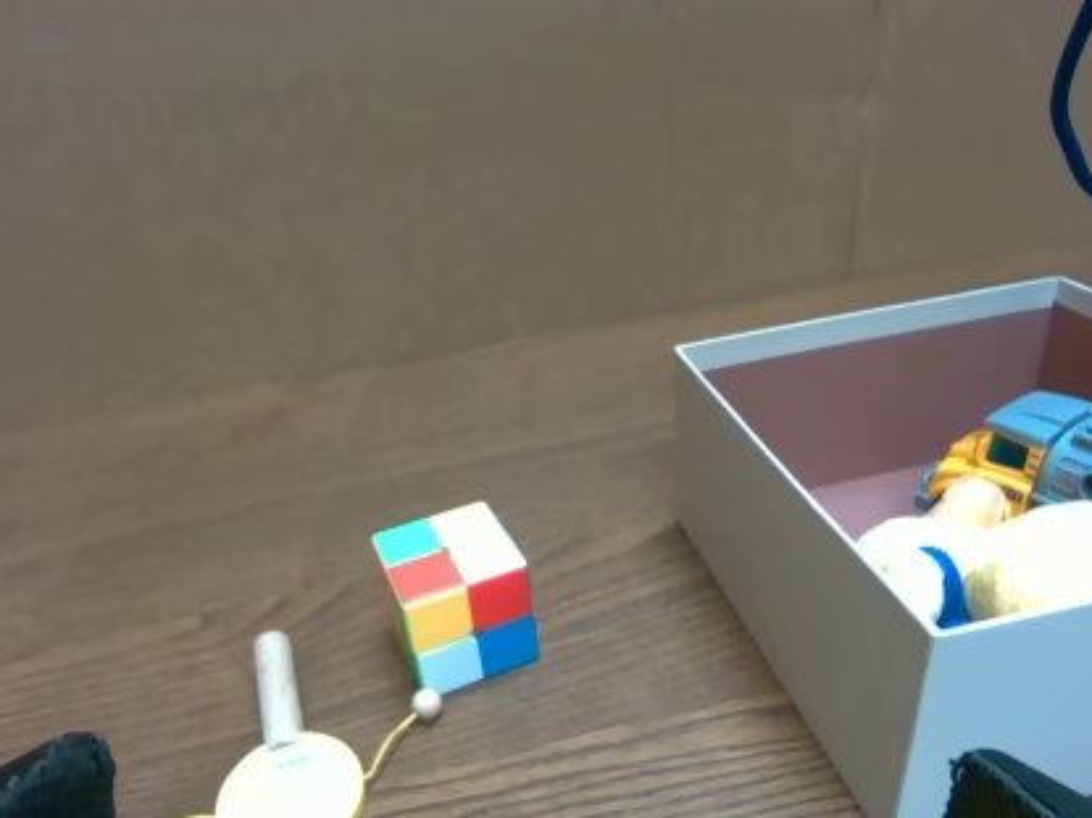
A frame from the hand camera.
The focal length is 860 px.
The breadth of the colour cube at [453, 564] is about 2.0 in.
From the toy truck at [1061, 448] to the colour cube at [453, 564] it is 9.3 in.
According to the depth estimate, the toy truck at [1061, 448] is 12.7 in from the camera.
